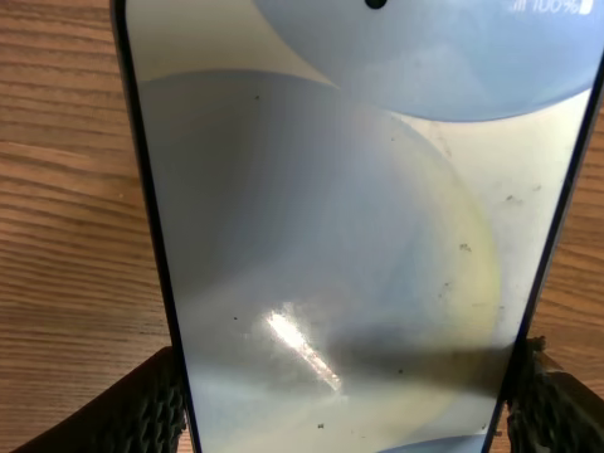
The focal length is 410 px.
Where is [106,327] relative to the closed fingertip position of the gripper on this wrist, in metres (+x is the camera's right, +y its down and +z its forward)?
(-0.103, 0.017, 0.116)

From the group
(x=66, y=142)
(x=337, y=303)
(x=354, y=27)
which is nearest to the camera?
(x=354, y=27)

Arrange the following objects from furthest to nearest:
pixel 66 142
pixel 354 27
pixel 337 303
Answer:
1. pixel 66 142
2. pixel 337 303
3. pixel 354 27

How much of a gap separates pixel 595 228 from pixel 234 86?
0.878ft

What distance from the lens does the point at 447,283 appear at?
0.253 feet

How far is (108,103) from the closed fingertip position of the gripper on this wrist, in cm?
15.8

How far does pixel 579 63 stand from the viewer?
0.06 meters

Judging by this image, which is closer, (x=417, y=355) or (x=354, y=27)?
(x=354, y=27)

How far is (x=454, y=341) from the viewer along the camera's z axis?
83 mm

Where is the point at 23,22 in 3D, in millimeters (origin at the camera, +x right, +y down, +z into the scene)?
(-114, -84, 176)

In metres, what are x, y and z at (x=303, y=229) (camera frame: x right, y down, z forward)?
(0.000, 0.001, 0.073)

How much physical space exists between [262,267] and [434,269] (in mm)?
32

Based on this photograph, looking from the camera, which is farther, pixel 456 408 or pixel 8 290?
pixel 8 290

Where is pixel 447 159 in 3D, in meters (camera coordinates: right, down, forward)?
(0.024, -0.011, 0.067)

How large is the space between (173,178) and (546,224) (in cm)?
6.7

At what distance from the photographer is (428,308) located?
0.08 metres

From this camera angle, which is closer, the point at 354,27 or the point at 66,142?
the point at 354,27

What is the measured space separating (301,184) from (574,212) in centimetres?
23.8

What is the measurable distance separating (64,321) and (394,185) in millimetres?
197

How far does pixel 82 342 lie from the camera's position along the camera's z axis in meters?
0.21

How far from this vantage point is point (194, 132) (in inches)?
2.60

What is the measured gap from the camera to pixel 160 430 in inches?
3.61

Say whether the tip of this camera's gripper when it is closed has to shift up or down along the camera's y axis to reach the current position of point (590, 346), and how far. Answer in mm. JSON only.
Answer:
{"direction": "down", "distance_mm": 49}

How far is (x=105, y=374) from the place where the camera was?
0.22 meters

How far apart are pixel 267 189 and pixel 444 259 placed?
0.116ft

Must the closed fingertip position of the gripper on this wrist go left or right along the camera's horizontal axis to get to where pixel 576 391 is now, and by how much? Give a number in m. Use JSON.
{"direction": "right", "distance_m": 0.045}

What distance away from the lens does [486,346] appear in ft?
0.27
